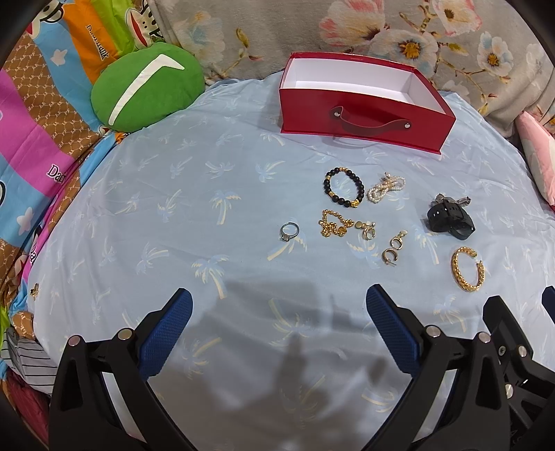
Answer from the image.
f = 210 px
Of point (220, 401) and point (228, 231), the shallower in depth is point (220, 401).
From where the picture was taken, point (341, 90) is about 44.0 centimeters away.
Point (312, 248) has a depth from the camera of 22.5 centimeters.
The distance between the lens and point (168, 133) is 42.7 centimeters.
Straight-line distance, point (220, 401) to point (168, 133): 51.9 centimeters.
The estimated depth of point (299, 139) from the camera is 35.2 centimeters.
Measured from the camera, point (391, 343) is 7.5 centimeters away.
